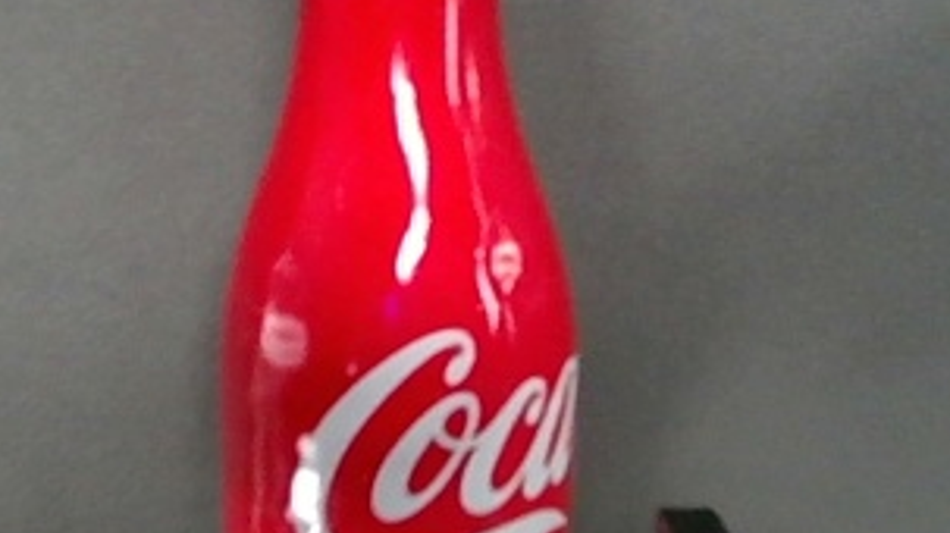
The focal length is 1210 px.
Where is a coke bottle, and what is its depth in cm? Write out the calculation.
Location: (406, 399)
Edges: (227, 321), (575, 321)
Size in pixels = 575 - 227 = 348 px
Actual size ≈ 4.7 cm
Depth = focal length * actual size / size in pixels = 1210 * 4.7 / 348 = 16.3 cm
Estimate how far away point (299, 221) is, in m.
0.156
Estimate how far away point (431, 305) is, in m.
0.150
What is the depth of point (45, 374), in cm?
20.3
